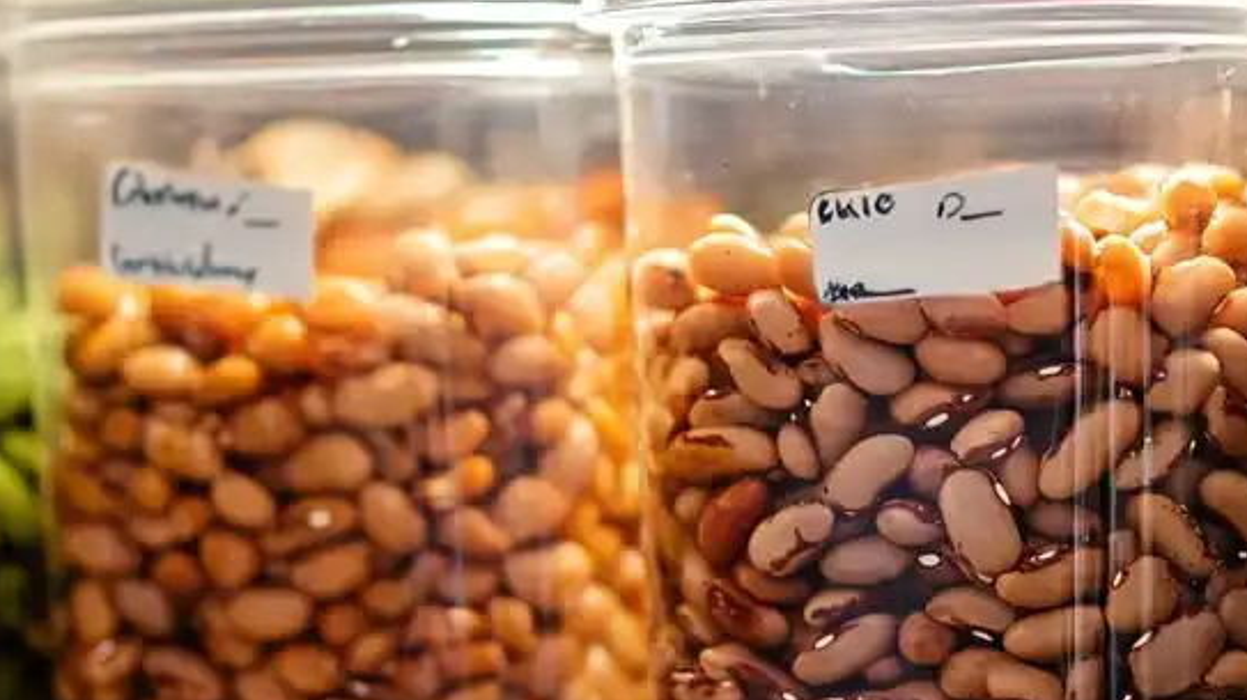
(1) Quick one: depth of the label on container at x=938, y=235?
Solution: That's 644 millimeters.
(2) Can you tell how far the glass jar at x=1013, y=423 is from the camera?
Solution: Looks like 642 millimeters.
(3) camera to the spot at pixel x=731, y=253 distance pls
Solution: Roughly 663 millimeters from the viewpoint.
(4) Camera-to-spot at pixel x=1149, y=141 range?
Solution: 663 millimeters.
(5) What's the z-distance of the spot at pixel x=3, y=28 from the camera?
Solution: Looks like 758 millimeters.
